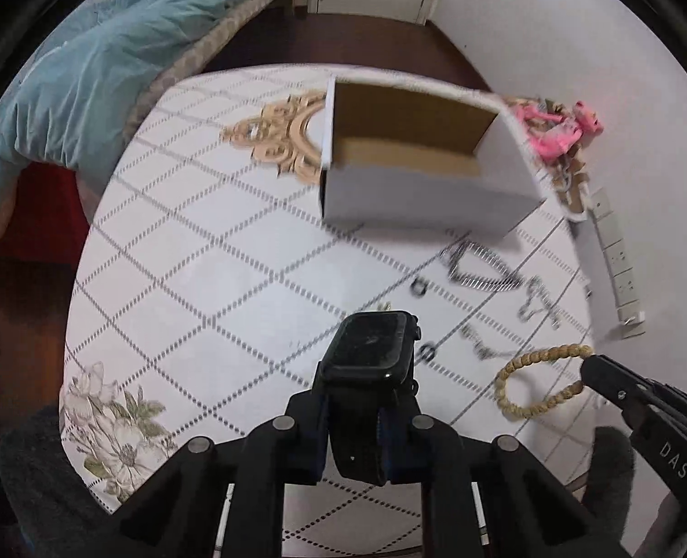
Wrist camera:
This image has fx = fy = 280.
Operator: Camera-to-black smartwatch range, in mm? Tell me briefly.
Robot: Close to 99mm.
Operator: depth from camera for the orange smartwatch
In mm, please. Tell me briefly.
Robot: I don't see an orange smartwatch.
